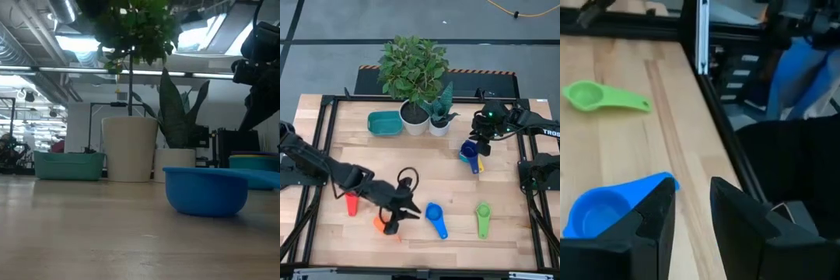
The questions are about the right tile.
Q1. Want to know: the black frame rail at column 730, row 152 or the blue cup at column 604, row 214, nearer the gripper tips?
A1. blue cup

